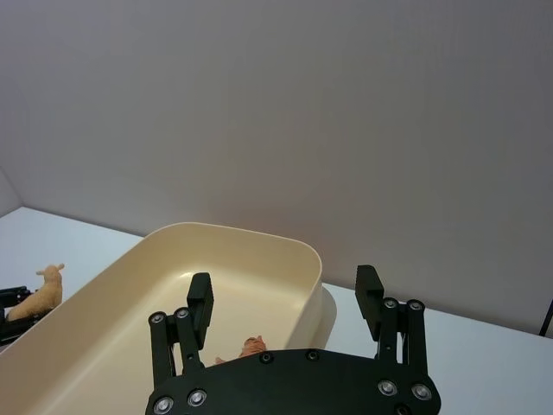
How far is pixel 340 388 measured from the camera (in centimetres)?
10.5

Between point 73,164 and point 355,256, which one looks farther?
point 73,164

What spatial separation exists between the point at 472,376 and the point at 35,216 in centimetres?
78.9

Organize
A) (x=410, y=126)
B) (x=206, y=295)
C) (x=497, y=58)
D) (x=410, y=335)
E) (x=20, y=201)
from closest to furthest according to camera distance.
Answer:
(x=410, y=335) → (x=206, y=295) → (x=497, y=58) → (x=410, y=126) → (x=20, y=201)

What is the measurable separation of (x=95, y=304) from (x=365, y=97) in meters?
0.363

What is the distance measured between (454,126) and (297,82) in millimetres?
136

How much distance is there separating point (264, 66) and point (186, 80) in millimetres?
95

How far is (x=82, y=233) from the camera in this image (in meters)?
0.616

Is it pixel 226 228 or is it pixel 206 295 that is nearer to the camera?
pixel 206 295

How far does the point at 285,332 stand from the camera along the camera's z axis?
0.376 m

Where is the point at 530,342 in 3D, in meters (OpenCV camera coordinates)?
(0.251, 0.132, 0.330)

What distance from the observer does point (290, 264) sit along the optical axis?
40.3 cm

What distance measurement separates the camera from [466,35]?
0.766ft

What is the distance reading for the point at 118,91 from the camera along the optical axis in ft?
1.339

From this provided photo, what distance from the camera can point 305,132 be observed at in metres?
0.328

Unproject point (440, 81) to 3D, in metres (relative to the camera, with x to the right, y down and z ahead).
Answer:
(0.125, -0.096, 0.256)

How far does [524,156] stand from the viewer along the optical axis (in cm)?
25.5

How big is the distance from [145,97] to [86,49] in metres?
0.088

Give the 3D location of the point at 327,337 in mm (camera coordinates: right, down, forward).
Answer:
(58, 141, 370)

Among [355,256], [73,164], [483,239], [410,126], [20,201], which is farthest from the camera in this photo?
[20,201]

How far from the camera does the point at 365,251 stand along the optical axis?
386 mm

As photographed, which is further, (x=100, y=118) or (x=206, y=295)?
(x=100, y=118)
